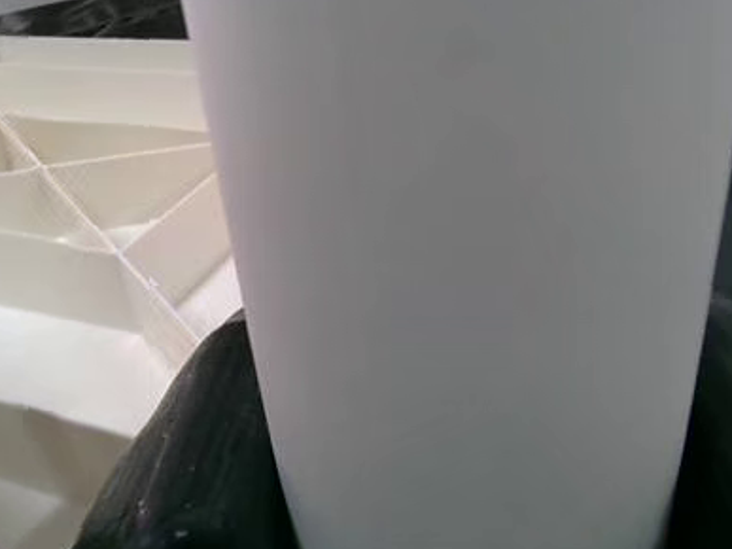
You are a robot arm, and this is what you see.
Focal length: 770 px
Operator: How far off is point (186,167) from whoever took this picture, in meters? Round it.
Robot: I'd estimate 0.35 meters.
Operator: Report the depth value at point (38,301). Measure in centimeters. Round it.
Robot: Its depth is about 29 centimeters.
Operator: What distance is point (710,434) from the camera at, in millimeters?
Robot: Point (710,434) sits about 60 millimeters away.
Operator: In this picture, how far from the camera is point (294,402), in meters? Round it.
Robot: Approximately 0.06 meters.
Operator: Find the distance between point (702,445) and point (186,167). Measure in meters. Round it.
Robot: About 0.32 meters apart.
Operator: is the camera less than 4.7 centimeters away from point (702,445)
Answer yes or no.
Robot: No
